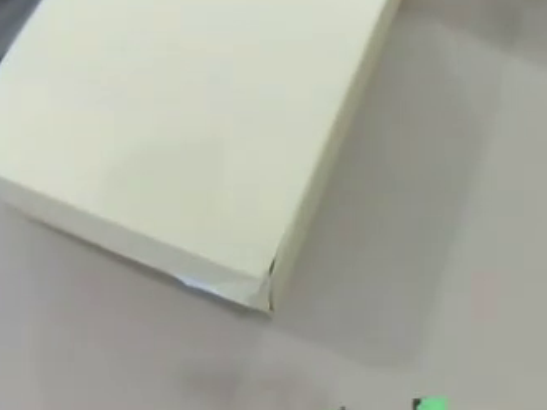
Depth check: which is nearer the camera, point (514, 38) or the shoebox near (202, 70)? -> Of point (514, 38) and the shoebox near (202, 70), the one in front from the camera's view is the shoebox near (202, 70).
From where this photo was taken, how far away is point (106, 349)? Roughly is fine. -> Point (106, 349) sits 41 centimetres from the camera.
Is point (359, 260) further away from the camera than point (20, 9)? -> No.
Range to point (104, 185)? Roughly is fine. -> The picture puts point (104, 185) at a depth of 33 centimetres.
